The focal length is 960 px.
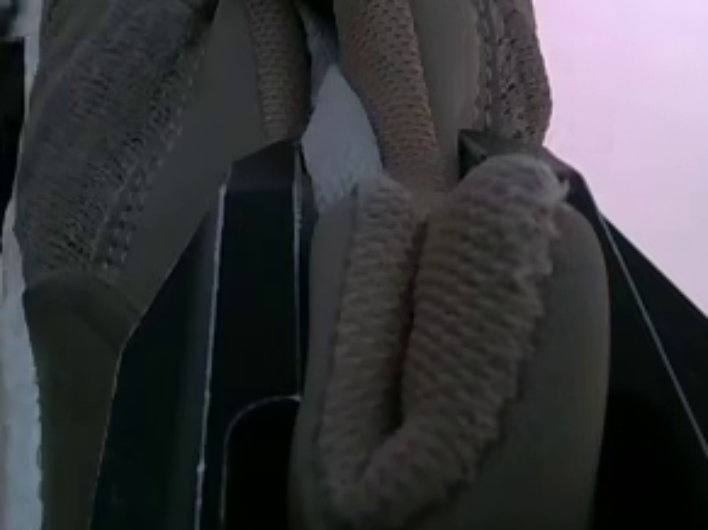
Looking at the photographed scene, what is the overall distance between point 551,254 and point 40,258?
75mm

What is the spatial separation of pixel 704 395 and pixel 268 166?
39 mm

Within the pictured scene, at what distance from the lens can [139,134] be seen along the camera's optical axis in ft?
0.378

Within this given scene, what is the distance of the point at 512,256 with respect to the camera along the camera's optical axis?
0.064 meters

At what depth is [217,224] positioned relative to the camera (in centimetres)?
7.4

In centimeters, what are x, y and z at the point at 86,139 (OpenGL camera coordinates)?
(-3.6, 1.7, -12.2)

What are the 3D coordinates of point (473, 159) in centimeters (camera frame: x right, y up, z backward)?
(1.0, 0.9, -8.0)

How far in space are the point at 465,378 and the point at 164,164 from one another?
0.196ft

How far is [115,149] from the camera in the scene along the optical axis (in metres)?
0.118

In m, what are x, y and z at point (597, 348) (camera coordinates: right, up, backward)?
(0.016, -0.005, -0.064)

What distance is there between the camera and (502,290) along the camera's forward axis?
2.48 inches

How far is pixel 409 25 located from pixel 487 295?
0.035 meters

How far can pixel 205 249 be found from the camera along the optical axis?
72 millimetres

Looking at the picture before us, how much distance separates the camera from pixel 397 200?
7.0cm

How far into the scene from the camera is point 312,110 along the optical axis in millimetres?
91

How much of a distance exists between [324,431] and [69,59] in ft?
0.297

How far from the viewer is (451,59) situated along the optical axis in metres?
0.090
